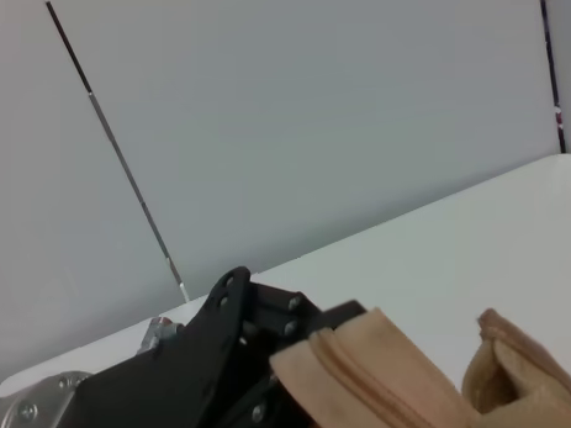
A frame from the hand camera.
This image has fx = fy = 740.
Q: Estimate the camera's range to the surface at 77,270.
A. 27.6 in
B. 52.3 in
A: A
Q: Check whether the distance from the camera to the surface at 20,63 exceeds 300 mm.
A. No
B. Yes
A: B
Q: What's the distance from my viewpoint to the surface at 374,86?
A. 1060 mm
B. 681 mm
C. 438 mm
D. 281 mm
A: B
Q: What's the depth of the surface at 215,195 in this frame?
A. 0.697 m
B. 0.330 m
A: A
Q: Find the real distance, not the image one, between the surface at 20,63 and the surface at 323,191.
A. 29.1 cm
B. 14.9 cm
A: A
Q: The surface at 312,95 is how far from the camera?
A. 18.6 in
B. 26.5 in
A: B
